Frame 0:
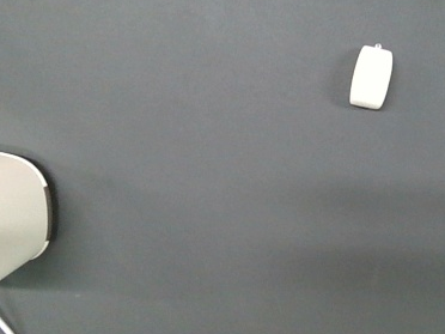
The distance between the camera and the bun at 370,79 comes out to 47.4 centimetres.
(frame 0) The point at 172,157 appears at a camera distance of 56.0 centimetres.
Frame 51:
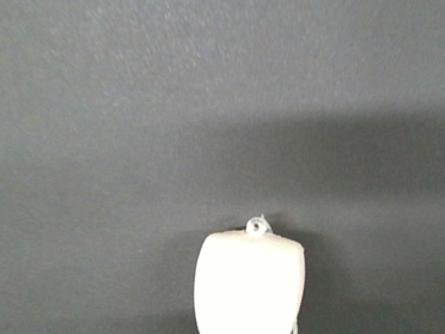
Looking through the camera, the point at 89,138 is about 17.4 centimetres away.
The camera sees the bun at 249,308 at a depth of 13.5 centimetres.
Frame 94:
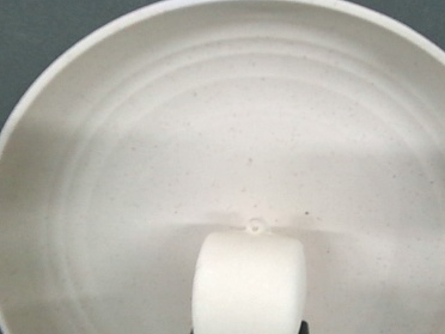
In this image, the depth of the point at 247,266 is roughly 13.8 centimetres.
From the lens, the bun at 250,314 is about 13.2 centimetres away.
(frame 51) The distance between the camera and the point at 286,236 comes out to 16.9 centimetres.
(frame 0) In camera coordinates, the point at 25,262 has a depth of 57.5 centimetres.
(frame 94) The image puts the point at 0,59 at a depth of 18.4 centimetres.
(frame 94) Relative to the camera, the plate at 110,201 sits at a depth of 18.6 centimetres.
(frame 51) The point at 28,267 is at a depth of 18.7 centimetres.
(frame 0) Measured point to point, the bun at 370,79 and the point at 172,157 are 24.2 centimetres apart.
